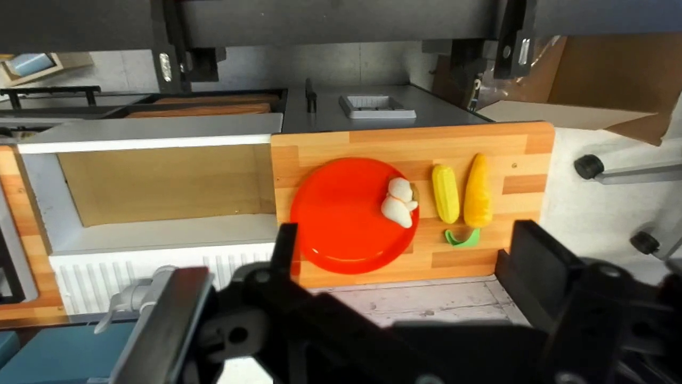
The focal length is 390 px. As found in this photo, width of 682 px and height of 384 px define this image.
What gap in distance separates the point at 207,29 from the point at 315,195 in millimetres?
279

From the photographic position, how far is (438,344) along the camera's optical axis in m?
0.087

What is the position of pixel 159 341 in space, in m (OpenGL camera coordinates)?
(-0.039, -0.032, -0.084)

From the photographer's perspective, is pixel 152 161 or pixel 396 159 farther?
pixel 152 161

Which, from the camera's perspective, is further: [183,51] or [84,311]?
[84,311]

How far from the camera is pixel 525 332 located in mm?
90

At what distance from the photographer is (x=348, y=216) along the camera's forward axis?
56.8cm

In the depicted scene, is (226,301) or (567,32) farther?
(567,32)

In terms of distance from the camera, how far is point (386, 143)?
0.537 metres

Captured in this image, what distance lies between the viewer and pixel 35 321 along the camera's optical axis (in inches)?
23.39

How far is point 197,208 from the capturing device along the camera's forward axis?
65.6 cm

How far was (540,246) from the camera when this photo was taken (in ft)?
0.434

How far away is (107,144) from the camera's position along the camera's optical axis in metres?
0.547

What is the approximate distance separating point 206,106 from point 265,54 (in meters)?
0.263

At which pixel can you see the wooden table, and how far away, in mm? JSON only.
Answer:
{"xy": [315, 146], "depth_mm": 532}

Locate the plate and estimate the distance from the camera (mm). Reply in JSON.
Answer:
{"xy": [341, 213], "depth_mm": 565}

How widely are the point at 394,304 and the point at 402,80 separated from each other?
670mm

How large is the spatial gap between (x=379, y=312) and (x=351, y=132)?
270 mm

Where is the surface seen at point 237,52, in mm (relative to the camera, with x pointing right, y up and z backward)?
(-266, 359, -994)
